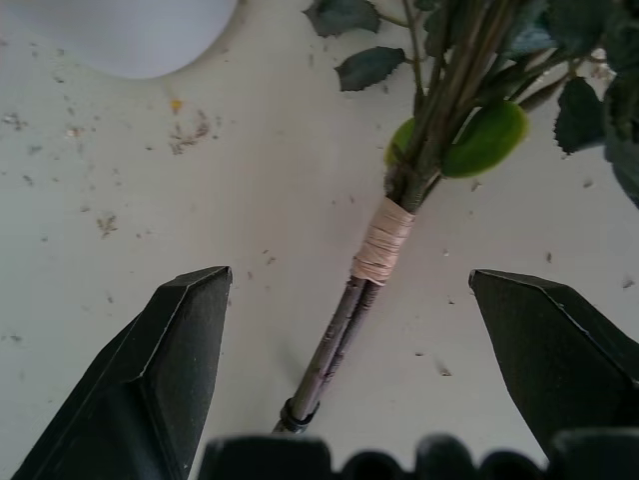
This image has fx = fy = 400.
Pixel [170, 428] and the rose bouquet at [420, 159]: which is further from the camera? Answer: The rose bouquet at [420, 159]
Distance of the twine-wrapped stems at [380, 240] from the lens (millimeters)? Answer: 130 mm
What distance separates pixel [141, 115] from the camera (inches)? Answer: 6.5 in
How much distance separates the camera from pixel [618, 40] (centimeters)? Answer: 8.4 cm
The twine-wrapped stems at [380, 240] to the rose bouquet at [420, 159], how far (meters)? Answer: 0.029 m
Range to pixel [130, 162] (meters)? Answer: 0.168 m
